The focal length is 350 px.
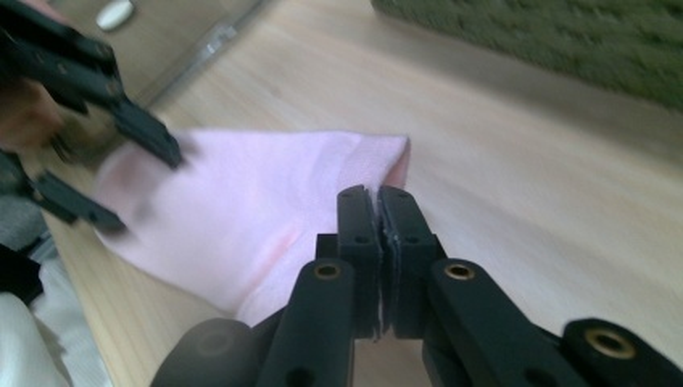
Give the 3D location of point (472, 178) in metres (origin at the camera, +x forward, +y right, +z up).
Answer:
(0.142, 0.054, 0.006)

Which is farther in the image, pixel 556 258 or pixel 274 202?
pixel 274 202

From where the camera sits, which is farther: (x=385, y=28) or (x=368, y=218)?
(x=385, y=28)

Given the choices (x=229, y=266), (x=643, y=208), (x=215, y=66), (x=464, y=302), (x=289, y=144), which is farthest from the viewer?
(x=215, y=66)

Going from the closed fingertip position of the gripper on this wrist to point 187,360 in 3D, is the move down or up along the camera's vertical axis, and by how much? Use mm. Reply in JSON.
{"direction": "down", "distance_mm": 18}

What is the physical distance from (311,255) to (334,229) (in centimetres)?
1.3

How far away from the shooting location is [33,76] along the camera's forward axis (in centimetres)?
16.8

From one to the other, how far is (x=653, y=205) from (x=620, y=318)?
0.135 ft

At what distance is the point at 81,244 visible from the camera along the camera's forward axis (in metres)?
0.197

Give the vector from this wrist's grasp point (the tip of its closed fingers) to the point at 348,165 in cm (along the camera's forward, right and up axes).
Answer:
(4.6, -0.5, 1.9)

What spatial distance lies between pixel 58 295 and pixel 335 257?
1.046 feet

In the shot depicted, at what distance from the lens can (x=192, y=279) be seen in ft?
0.529

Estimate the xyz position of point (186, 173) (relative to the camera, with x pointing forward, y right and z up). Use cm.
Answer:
(18.9, -8.4, 1.0)

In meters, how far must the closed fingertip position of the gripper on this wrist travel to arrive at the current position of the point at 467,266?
0.045

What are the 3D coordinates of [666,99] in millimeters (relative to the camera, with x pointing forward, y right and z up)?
(128, 120, 34)

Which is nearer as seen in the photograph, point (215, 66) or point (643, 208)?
point (643, 208)

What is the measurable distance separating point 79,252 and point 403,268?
199 millimetres

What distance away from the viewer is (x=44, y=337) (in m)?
0.265

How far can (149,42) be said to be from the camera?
276 millimetres

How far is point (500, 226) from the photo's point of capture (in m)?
0.130

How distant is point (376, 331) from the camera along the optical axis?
83 millimetres

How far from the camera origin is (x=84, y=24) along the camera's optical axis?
12.90 inches

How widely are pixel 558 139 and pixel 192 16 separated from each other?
27.0 centimetres

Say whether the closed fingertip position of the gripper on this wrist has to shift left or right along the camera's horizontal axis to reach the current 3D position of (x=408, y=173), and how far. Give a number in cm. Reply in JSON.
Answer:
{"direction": "right", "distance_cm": 2.0}

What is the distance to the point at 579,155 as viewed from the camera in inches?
5.24

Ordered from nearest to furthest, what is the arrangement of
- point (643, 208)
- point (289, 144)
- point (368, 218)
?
point (368, 218) < point (643, 208) < point (289, 144)

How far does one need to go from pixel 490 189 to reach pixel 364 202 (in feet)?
0.222
